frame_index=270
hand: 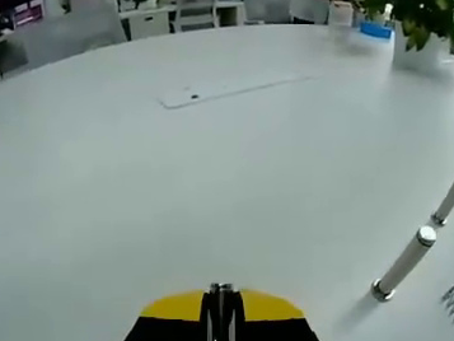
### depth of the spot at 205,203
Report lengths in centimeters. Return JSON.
{"value_cm": 21.2}

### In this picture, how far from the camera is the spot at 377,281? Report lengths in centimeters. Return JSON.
{"value_cm": 14.4}

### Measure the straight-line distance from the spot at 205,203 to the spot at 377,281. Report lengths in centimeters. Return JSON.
{"value_cm": 14.1}

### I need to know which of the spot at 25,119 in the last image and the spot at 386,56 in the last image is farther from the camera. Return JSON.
{"value": "spot at 386,56 in the last image"}

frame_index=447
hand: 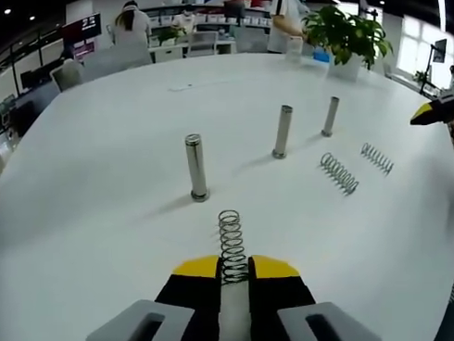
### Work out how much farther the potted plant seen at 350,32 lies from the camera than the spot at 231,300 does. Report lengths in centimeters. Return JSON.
{"value_cm": 39.1}

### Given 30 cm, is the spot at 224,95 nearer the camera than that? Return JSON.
{"value": false}

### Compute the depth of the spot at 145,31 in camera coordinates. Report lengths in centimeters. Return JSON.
{"value_cm": 166.3}

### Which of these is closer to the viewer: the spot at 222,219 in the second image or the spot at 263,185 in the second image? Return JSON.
{"value": "spot at 222,219 in the second image"}

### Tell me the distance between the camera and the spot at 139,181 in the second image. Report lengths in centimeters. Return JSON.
{"value_cm": 18.7}

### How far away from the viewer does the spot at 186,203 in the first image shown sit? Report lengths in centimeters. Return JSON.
{"value_cm": 21.2}

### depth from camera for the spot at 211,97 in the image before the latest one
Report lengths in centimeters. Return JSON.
{"value_cm": 37.7}

